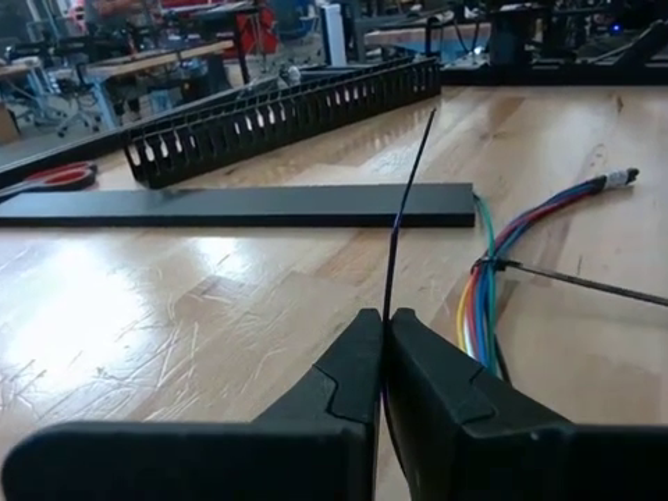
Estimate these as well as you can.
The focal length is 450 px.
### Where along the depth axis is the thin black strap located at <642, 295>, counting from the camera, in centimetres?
~20.1 centimetres

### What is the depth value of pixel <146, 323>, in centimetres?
~22.9 centimetres

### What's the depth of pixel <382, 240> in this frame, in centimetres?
~27.7 centimetres

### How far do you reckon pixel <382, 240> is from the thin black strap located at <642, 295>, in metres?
~0.136 metres

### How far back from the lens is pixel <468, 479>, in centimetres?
~5.5 centimetres

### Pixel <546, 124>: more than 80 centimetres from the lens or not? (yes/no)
No

